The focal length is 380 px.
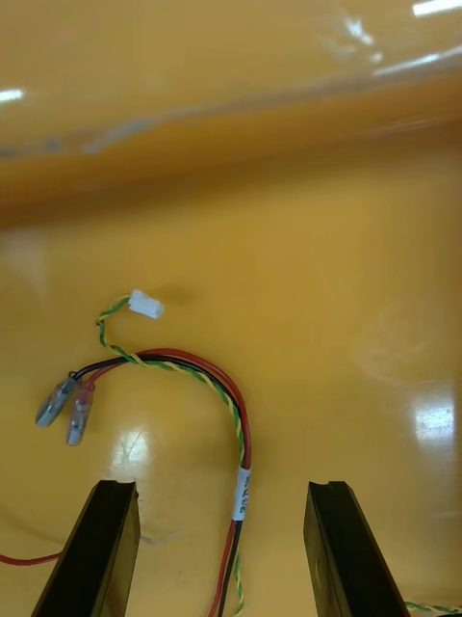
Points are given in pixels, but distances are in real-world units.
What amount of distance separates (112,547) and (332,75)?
12.0 cm

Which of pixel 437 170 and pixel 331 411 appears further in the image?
pixel 331 411

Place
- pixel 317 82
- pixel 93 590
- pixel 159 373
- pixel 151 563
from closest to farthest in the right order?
1. pixel 93 590
2. pixel 317 82
3. pixel 159 373
4. pixel 151 563

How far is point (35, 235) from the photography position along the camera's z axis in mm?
106

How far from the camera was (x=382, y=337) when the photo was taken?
0.116m

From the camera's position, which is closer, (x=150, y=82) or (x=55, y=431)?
(x=150, y=82)

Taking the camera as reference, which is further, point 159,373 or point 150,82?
point 159,373

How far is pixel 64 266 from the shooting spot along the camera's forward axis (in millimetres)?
109

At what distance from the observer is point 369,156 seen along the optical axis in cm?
9.9

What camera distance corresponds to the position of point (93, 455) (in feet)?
0.433

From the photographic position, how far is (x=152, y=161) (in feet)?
0.326

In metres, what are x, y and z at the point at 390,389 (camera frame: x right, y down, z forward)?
(0.054, 0.026, 0.122)

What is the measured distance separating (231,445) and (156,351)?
0.043 m

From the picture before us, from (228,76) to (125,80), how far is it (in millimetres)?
25

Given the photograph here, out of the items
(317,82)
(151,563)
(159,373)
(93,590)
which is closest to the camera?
(93,590)

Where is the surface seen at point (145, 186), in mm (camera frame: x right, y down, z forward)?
(-21, -33, 102)

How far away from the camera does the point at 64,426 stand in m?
0.128

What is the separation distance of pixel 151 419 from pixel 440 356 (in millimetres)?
95

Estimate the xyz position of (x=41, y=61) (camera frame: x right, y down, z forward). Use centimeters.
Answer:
(-4.4, -6.0, 9.1)

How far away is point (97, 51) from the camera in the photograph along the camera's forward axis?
91 mm

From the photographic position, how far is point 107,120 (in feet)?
0.315

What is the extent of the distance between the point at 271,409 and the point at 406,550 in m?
0.086
